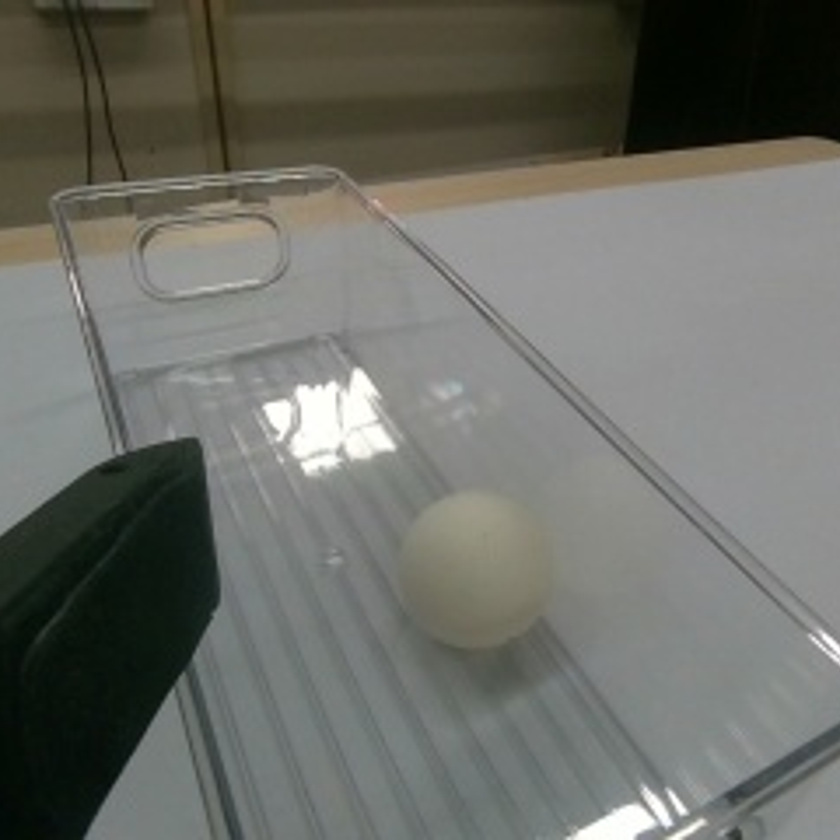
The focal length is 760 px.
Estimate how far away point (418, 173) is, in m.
1.70
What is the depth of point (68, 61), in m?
1.27
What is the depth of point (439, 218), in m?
0.43
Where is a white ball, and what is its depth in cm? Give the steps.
Pixel: (474, 554)
Endpoints: (476, 491), (476, 645)
Size in pixels = 645 − 491 = 154 px
Real size ≈ 3.8 cm
Distance = focal length × real size ÷ size in pixels = 760 × 3.8 ÷ 154 = 18.8 cm
